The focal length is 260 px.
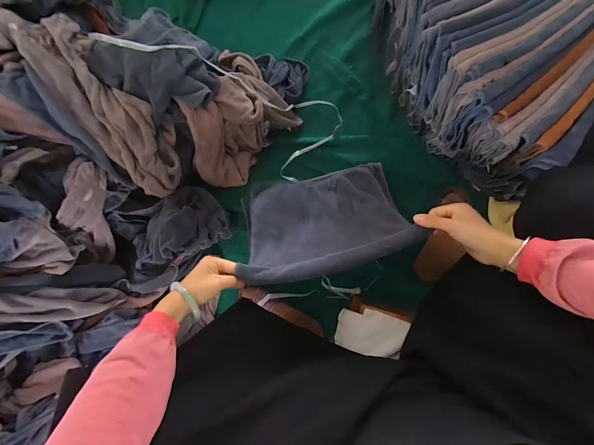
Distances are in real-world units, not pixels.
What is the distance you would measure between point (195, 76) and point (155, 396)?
56.3 centimetres

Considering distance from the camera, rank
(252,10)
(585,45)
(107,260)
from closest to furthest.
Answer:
(585,45) → (107,260) → (252,10)

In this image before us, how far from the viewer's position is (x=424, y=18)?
0.414 m

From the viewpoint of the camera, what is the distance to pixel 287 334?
1.530ft

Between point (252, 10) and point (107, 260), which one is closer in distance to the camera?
point (107, 260)

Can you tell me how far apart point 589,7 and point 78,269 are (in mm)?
941

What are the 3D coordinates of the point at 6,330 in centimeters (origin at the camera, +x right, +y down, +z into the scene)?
(-51.1, 19.1, 46.6)

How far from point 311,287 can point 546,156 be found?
0.487 m

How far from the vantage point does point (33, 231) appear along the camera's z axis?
0.493 meters

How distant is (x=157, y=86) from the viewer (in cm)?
53.2

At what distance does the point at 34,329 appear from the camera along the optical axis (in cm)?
49.6

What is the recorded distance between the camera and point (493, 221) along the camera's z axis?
0.620 meters

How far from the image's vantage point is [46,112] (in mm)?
512

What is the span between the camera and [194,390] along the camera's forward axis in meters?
0.360

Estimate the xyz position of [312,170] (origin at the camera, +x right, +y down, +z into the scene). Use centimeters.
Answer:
(4.0, -13.7, 69.0)

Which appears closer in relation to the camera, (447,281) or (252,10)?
(447,281)

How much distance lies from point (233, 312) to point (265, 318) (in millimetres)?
58

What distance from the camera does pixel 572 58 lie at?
1.142ft

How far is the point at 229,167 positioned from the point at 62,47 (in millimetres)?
398

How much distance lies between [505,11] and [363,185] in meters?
0.348

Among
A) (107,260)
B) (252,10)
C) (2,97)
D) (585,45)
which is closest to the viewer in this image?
(585,45)

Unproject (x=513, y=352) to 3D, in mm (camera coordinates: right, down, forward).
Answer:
(280, 168, 342)

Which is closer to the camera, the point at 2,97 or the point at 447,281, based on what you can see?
the point at 447,281
